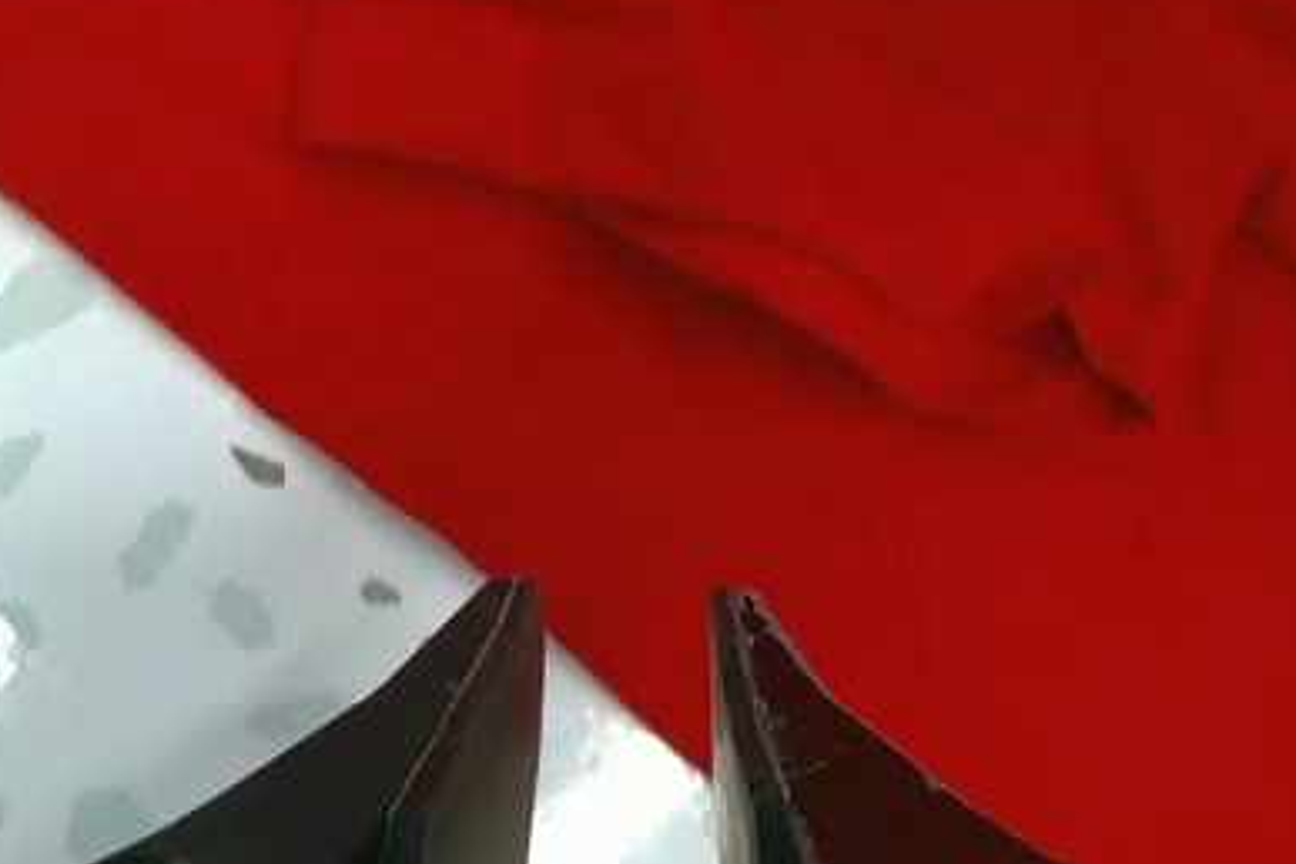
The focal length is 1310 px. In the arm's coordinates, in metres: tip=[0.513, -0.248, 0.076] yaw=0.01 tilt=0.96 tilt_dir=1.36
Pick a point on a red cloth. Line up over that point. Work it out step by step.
Red cloth: at (942, 78)
Going straight down, the gripper lands at: (522, 579)
Error right in the image ≈ 0.073 m
Error up in the image ≈ 0.086 m
Image right, in the arm's axes = (cos(yaw), sin(yaw)) = (cos(0.01), sin(0.01)) = (1.000, 0.010)
Image up, in the arm's axes = (-sin(yaw), cos(yaw)) = (-0.010, 1.000)
Move = error right × image right + error up × image up = 0.073 × (1.000, 0.010) + 0.086 × (-0.010, 1.000) = (0.072, 0.087) m
Target = tip + move = (0.513, -0.248) + (0.072, 0.087) = (0.585, -0.161) m
Length of the move = √(0.072² + 0.087²) = 0.113 m
Lined up to begin with (within 0.02 m)? 0.113 ≥ 0.02, so no
